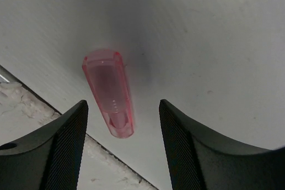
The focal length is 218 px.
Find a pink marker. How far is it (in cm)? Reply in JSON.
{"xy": [109, 93], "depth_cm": 15.5}
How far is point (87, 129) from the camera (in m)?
0.197
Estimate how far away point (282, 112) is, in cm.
17.5
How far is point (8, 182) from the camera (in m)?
0.051
